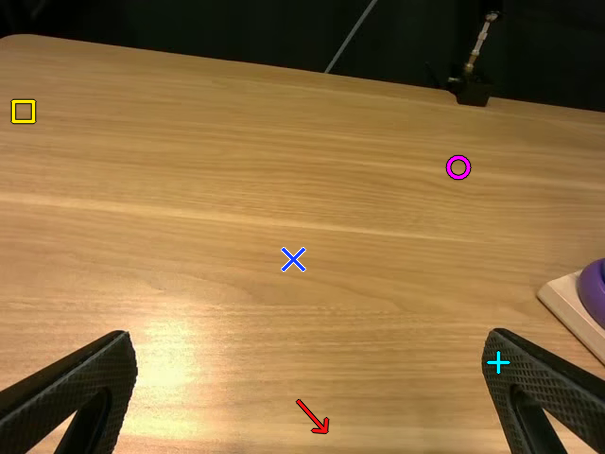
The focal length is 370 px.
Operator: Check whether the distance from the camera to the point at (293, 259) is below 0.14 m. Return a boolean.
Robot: false
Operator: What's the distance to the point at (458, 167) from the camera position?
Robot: 0.420 m
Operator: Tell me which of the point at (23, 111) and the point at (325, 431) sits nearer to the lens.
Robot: the point at (325, 431)
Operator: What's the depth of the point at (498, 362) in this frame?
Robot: 0.076 m
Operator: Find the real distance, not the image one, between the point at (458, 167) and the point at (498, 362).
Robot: 0.380 m
